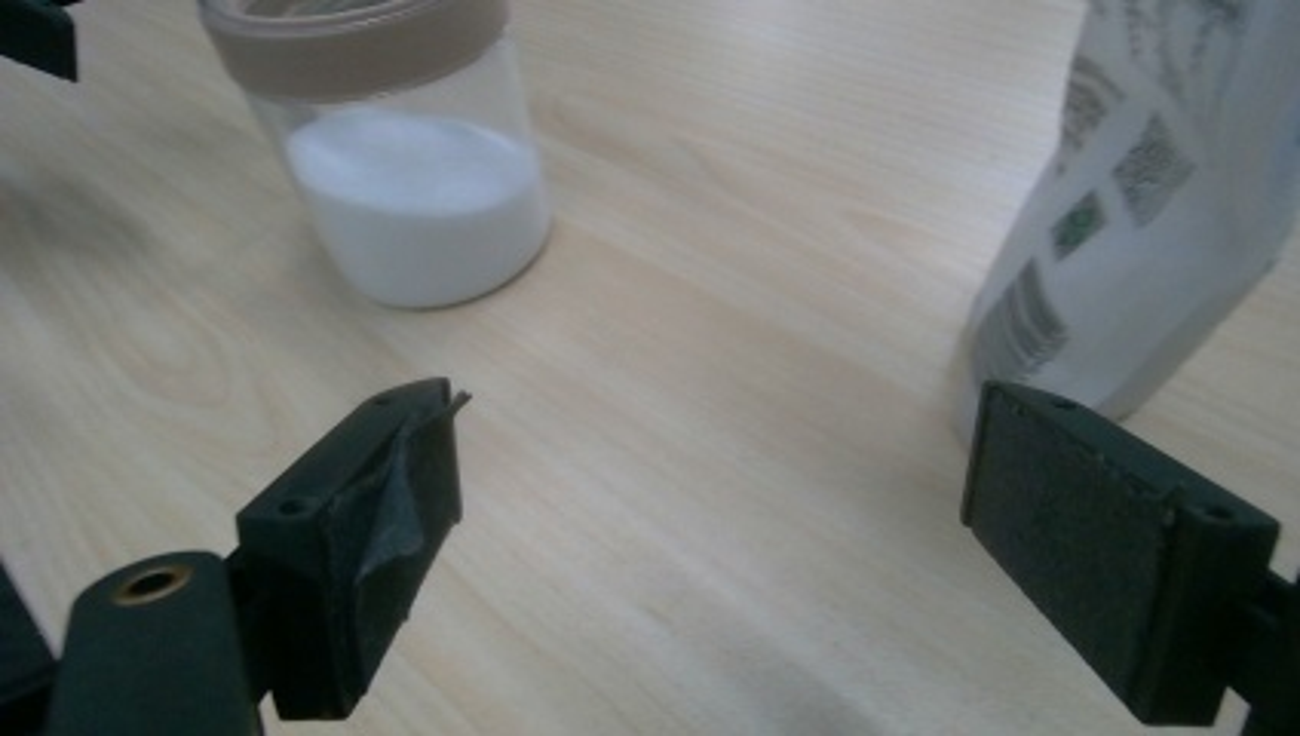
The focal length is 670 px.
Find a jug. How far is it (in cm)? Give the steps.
Pixel: (400, 157)
Opposite edges: (285, 161), (525, 110)
Size in pixels = √((525 − 285)² + (161 − 110)²) = 245 px
Real size ≈ 7.3 cm
Distance from the camera = focal length × real size / size in pixels = 670 × 7.3 / 245 = 20.0 cm
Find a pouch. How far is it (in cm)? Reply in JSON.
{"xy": [1145, 200], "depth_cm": 12.9}
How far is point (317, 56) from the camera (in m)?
0.162
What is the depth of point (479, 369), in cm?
21.2
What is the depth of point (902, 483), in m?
0.175
